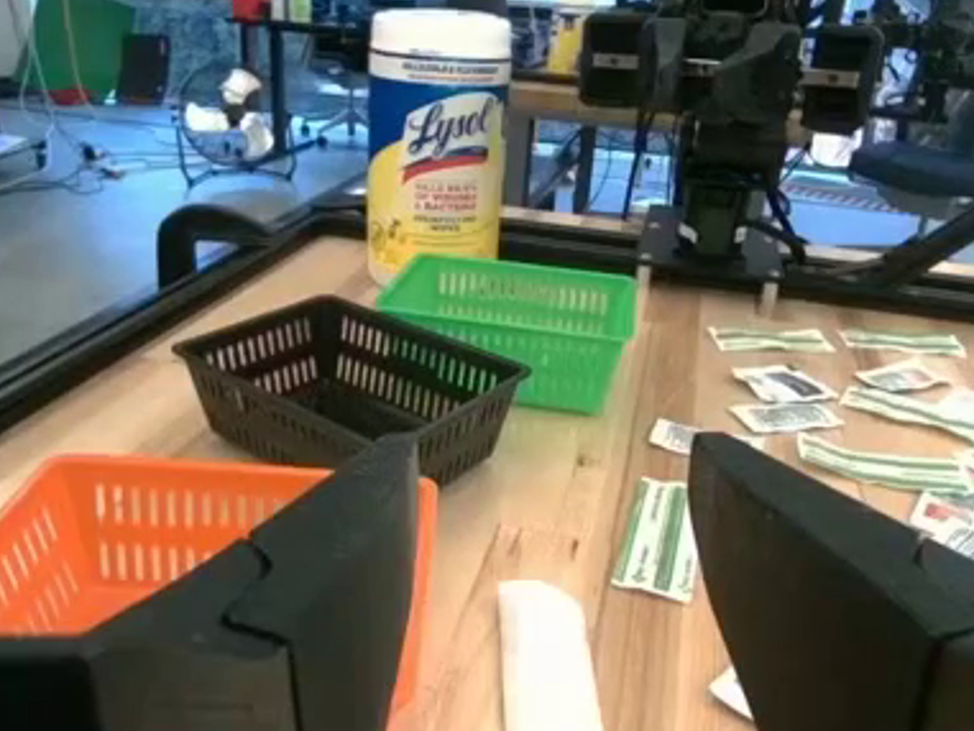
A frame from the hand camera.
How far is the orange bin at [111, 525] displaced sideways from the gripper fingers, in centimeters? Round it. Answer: 16 left
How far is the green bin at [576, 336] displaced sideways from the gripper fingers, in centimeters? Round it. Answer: 4 right
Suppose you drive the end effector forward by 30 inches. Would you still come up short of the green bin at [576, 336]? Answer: no
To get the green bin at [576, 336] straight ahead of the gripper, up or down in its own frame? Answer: down
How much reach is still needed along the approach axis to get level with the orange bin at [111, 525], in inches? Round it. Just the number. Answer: 7
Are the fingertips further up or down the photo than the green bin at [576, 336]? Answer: down
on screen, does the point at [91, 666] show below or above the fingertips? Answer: below
